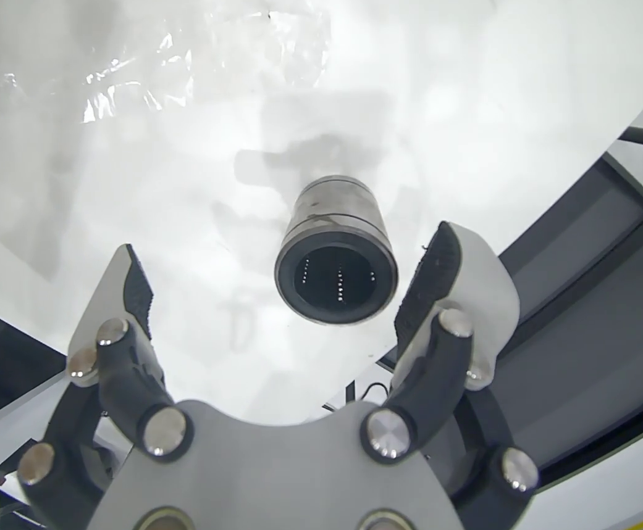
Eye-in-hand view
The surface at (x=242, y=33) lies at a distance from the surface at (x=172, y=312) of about 21 centimetres.
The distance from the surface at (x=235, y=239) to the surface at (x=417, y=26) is 16 centimetres.
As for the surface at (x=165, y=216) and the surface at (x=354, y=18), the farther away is the surface at (x=165, y=216).
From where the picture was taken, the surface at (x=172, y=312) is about 24 centimetres away.
